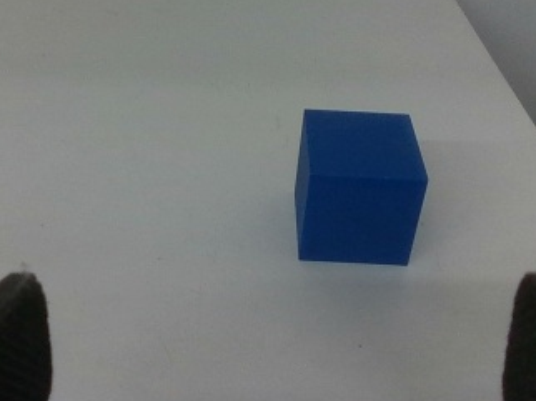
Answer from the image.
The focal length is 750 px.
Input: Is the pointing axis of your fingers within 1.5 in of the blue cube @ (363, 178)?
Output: no
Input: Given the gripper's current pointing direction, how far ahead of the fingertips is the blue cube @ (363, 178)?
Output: That'd be 0.179 m.
